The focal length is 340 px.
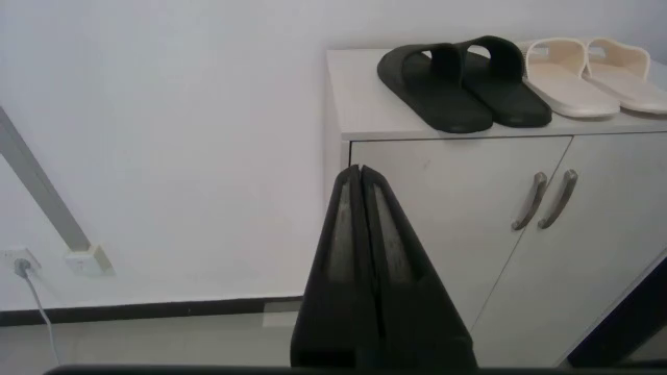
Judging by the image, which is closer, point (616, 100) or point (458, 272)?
point (616, 100)

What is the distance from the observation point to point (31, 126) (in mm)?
551

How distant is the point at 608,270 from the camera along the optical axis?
19.85 inches

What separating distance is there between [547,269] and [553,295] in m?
0.083

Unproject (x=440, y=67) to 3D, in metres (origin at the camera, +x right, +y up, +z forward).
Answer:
(0.126, 0.146, 0.390)

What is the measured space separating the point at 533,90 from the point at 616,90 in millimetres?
85

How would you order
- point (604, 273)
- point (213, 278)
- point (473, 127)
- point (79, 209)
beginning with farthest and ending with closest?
point (213, 278)
point (79, 209)
point (604, 273)
point (473, 127)

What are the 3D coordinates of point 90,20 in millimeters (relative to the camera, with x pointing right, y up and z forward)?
(-341, 243, 467)

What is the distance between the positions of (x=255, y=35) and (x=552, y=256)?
0.539 m

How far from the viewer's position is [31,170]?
589 millimetres

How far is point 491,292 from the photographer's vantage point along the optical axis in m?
0.518

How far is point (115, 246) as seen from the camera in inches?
28.83

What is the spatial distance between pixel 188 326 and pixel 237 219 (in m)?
0.382

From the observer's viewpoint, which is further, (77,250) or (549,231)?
(77,250)

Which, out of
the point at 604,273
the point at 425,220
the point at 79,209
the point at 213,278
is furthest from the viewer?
the point at 213,278

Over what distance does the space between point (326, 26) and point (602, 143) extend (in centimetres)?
38.9

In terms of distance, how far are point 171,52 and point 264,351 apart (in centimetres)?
71.1

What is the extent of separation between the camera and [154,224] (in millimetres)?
704

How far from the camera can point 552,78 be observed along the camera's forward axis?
0.395m

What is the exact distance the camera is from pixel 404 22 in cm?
51.6

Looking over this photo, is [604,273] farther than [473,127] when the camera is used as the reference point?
Yes

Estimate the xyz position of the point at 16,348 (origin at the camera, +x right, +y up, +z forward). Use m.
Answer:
(-0.788, -0.388, 0.830)

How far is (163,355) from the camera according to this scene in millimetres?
834
